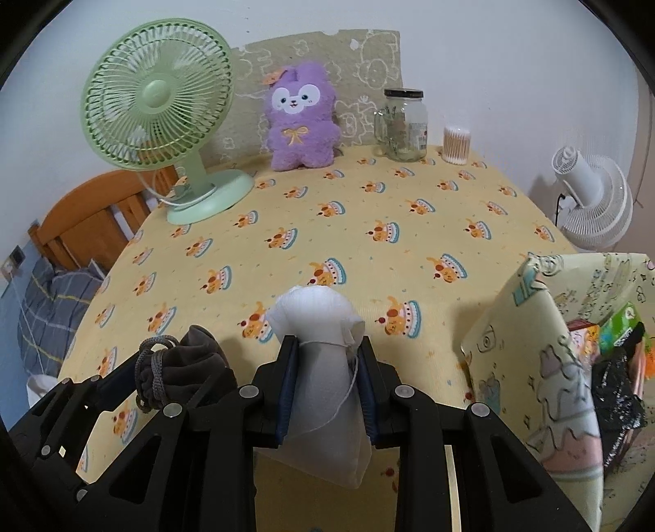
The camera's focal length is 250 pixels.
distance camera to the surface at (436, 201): 309 mm
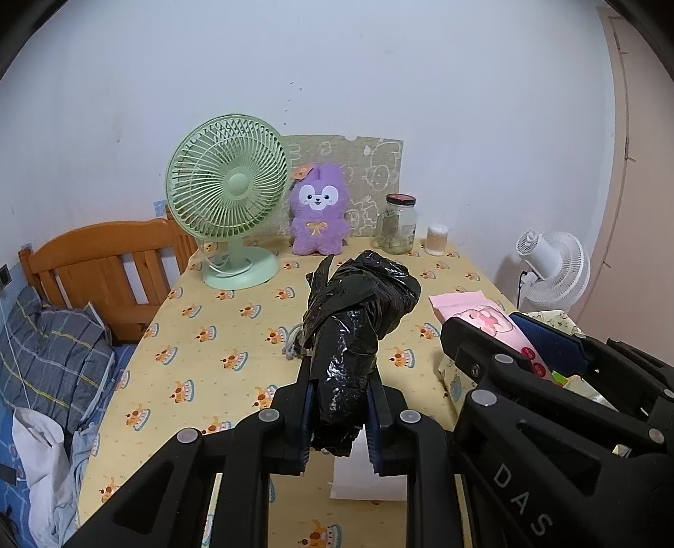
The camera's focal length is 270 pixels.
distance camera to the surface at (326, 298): 113 mm
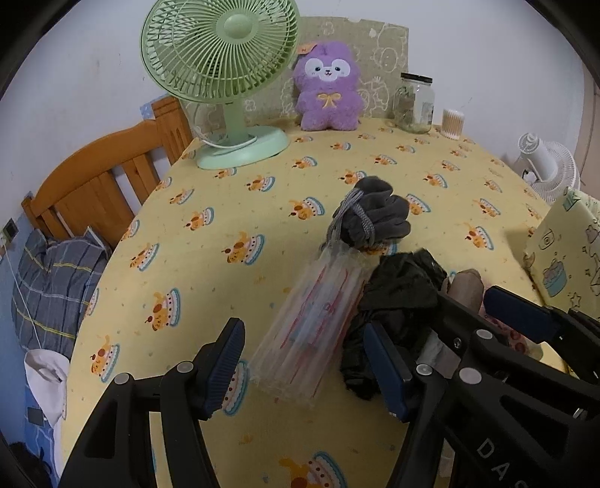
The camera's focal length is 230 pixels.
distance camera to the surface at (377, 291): 125 mm
